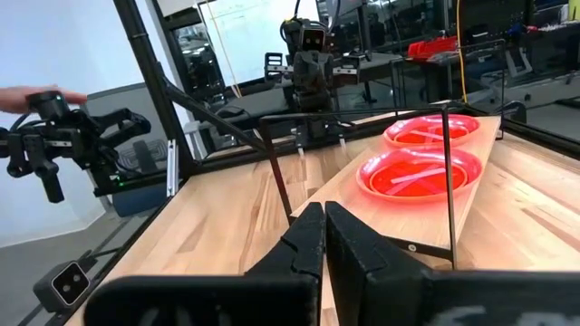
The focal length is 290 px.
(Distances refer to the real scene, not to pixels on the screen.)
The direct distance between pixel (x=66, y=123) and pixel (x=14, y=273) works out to 2.142 m.
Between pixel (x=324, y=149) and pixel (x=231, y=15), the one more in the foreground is pixel (x=324, y=149).
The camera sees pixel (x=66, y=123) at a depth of 0.707 m.
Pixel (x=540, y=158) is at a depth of 0.461 m.
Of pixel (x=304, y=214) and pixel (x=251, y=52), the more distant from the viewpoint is pixel (x=251, y=52).
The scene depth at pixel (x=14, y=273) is 2.057 m.
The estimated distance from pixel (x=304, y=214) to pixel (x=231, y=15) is 3.278 m.
